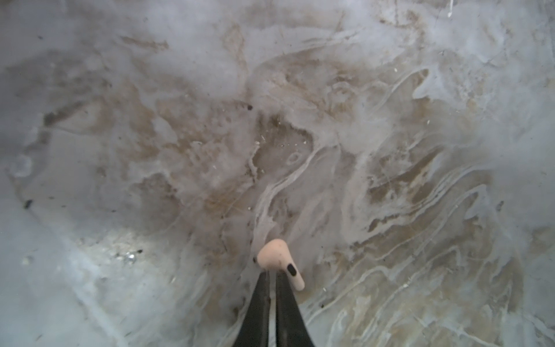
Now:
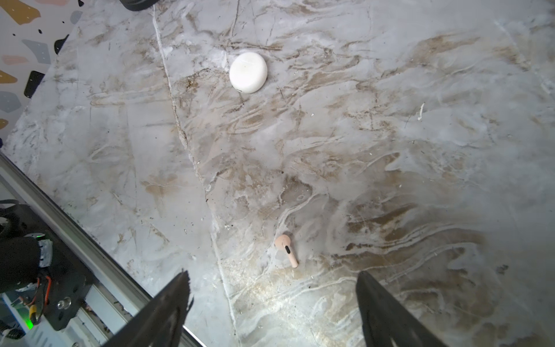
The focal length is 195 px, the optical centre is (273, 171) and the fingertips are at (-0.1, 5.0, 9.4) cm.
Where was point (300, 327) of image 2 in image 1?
out of view
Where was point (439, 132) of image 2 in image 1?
[466, 40]
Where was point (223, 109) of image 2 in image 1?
out of view
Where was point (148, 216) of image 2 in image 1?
out of view
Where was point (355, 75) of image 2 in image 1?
out of view
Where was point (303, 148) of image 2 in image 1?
[287, 51]
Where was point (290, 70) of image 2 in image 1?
out of view
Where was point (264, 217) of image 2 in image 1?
[222, 212]
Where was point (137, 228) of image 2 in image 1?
out of view
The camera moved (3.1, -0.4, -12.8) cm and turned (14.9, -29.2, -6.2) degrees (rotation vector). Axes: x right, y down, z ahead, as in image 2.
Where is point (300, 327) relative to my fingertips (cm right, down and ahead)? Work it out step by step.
Match in image 1: out of view, so can't triangulate
Estimated depth ≈ 18.9 cm
Right of the camera ≈ 2.6 cm
Down from the camera ≈ 14.2 cm
From the fingertips = (right, down, depth) - fingertips = (2.6, 14.2, 18.9) - (-0.1, 5.0, 9.4) = (2.7, 9.2, 9.5) cm
Would closing now pinch that exact spot? no
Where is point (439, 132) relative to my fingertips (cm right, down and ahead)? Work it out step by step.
Match in image 1: (466, 40)
Lens distortion: small
With the camera's turn undone = (466, 40) rotated by (-14.9, 29.2, 6.2) degrees = (836, 39)
Parallax in x = 836 - 439 = 397 px
Pixels from centre = 836 - 273 = 563 px
Depth = (focal length * move right - pixels from centre * move ahead) / parallax = (195 * 3.1 - 563 * (-12.8)) / 397 = (604.5 - (-7206.4)) / 397 = 7810.9 / 397 = 19.7 cm
Right of the camera ≈ 16.8 cm
Down from the camera ≈ -3.7 cm
From the fingertips = (right, down, depth) - fingertips = (16.8, -3.7, 19.7) - (-0.1, 5.0, 9.4) = (16.9, -8.7, 10.3) cm
Would closing now pinch that exact spot? no
